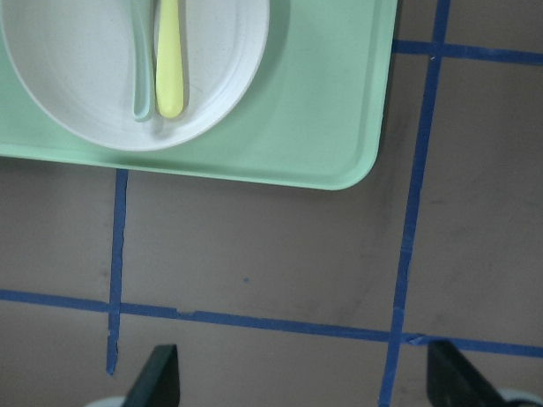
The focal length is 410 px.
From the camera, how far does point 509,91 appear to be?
321 millimetres

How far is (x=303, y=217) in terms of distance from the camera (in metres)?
0.338

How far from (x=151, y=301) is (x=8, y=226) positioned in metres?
0.137

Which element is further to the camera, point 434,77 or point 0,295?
point 0,295

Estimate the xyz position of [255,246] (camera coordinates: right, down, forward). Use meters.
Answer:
(-0.014, 0.036, 0.343)

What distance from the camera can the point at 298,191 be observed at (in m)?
0.335

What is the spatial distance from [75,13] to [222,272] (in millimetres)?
237

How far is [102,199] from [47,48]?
0.125 m

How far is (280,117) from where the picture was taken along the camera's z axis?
32.9cm

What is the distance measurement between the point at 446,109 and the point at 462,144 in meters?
0.030

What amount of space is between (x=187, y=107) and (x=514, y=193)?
0.272 metres

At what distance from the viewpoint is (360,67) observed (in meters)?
0.323

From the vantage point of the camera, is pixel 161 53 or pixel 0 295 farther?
pixel 0 295

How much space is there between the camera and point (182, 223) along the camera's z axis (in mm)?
341

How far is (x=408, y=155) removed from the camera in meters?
0.329

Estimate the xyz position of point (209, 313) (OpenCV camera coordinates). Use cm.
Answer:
(-5.4, 9.4, 35.2)

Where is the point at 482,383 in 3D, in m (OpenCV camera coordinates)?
(0.059, 0.051, 0.114)

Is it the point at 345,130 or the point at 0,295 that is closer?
the point at 345,130

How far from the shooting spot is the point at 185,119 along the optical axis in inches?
12.65

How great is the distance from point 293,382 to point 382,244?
0.145 metres

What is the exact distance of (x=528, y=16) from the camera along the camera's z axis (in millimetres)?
312
